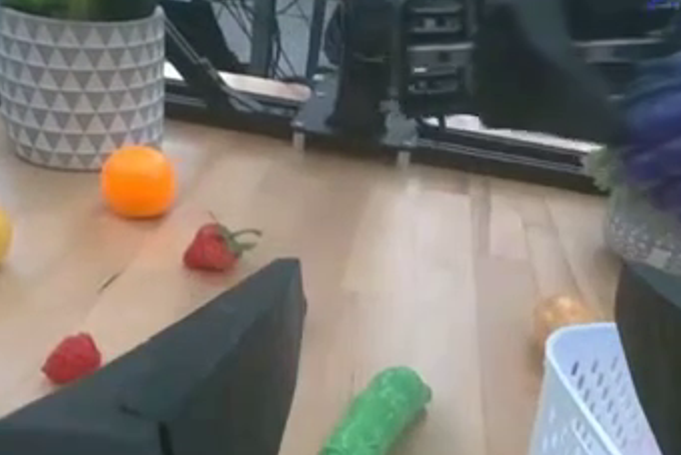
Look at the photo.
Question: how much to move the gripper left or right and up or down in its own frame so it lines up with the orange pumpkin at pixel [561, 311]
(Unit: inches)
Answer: right by 3.7, down by 6.2

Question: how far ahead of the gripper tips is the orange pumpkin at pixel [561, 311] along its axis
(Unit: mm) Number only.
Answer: 266

